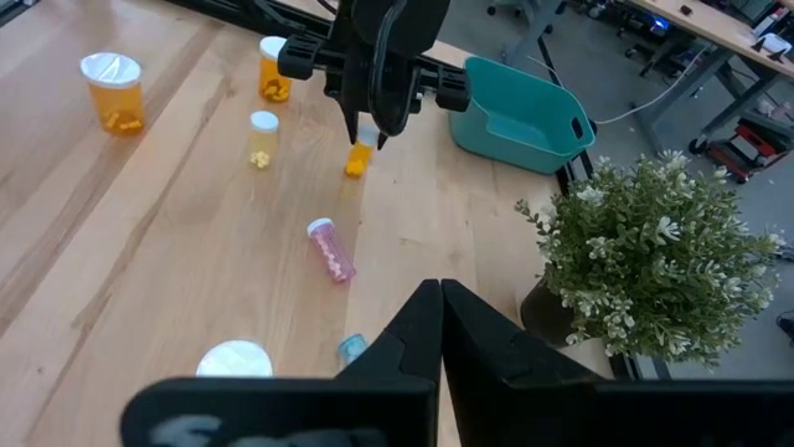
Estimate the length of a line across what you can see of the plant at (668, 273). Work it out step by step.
Real size ≈ 15.1 cm
Opposite edges: (628, 170), (702, 361)
Size in the image = √((702 − 628)² + (361 − 170)²) = 205 px
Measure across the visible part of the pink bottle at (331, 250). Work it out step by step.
Real size ≈ 6.5 cm
Opposite edges: (316, 220), (346, 280)
Size in the image = √((346 − 316)² + (280 − 220)²) = 67 px
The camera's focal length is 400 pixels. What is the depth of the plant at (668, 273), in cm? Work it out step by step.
Depth = focal length × real size / size in the image = 400 × 15.1 / 205 = 29.5 cm
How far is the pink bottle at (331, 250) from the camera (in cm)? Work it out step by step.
Depth = focal length × real size / size in the image = 400 × 6.5 / 67 = 38.8 cm
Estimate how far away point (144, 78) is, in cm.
45.9
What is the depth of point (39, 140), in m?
0.368
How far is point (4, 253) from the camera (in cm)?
30.3
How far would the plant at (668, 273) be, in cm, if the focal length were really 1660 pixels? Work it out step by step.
Depth = focal length × real size / size in the image = 1660 × 15.1 / 205 = 122.3 cm
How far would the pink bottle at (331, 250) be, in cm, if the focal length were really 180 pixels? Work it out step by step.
Depth = focal length × real size / size in the image = 180 × 6.5 / 67 = 17.5 cm
